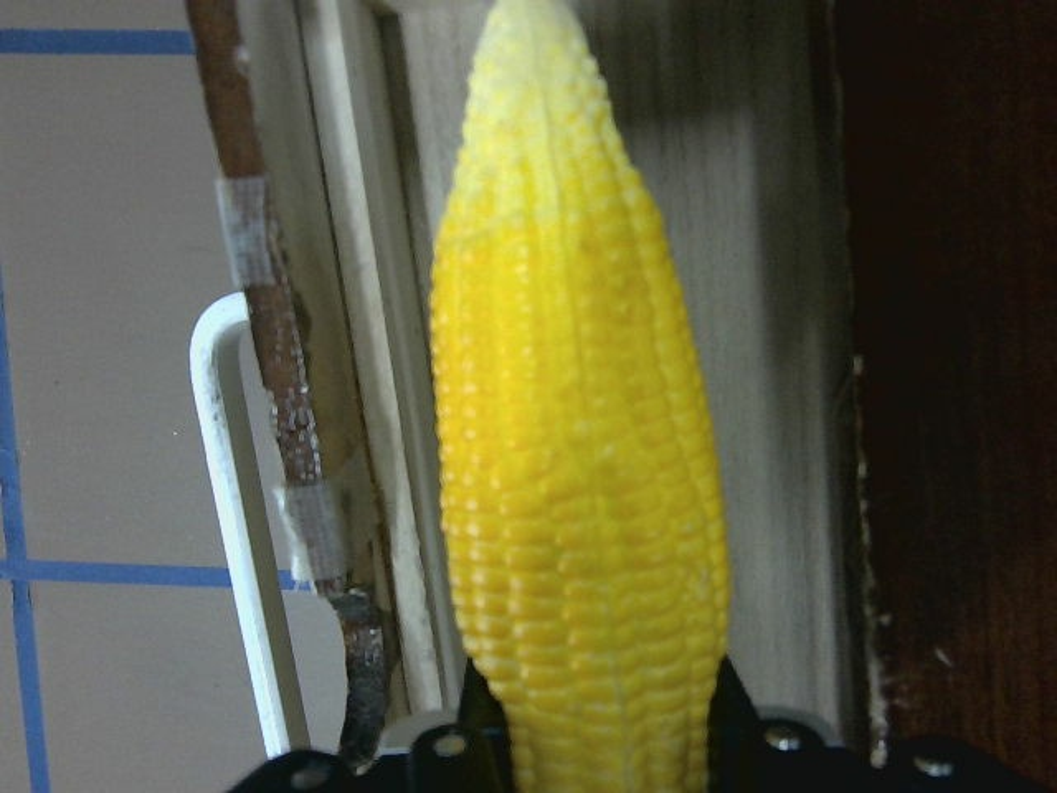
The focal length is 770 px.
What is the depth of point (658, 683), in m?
0.123
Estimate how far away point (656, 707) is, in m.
0.123
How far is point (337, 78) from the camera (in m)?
0.169
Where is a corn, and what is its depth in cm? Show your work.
Pixel: (582, 504)
Endpoints: (436, 408), (703, 388)
Apparent span = √((703 - 436)² + (408 - 388)²) = 268 px
Real span ≈ 4.3 cm
Depth = focal length × real span / apparent span = 770 × 4.3 / 268 = 12.4 cm
